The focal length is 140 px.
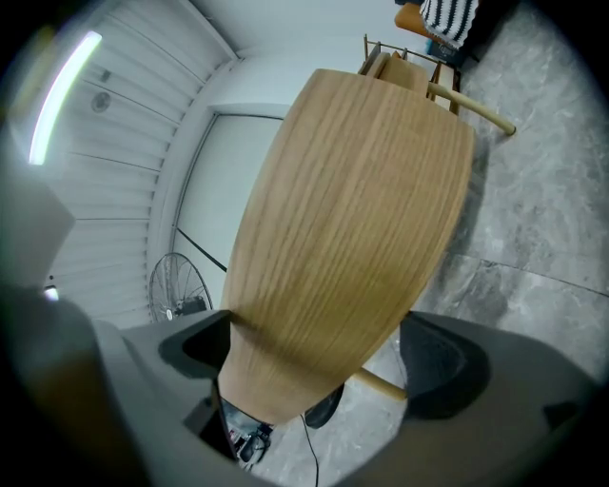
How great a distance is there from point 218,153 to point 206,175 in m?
0.316

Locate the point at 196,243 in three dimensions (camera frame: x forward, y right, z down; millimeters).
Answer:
(1598, -1449, 2)

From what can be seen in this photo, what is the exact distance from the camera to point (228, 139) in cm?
139.9

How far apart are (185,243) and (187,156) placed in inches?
48.57

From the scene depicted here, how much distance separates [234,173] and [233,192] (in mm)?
219

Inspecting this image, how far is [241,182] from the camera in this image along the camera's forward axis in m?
1.376

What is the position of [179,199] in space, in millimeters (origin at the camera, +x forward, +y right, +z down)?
(1647, -1883, -638)

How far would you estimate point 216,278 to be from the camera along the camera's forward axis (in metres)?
1.544

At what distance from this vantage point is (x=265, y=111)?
3.934 feet

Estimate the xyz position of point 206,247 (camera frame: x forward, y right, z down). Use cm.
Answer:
(155.3, -125.4, 6.0)

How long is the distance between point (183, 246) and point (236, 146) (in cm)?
154.8

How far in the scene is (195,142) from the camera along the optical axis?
1457 mm

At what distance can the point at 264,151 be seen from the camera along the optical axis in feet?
4.253

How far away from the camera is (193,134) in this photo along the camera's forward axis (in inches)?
54.02

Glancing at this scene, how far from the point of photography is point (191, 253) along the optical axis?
5.394 ft

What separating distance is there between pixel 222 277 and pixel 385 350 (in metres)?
1.688

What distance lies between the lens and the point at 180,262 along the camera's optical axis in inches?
66.70
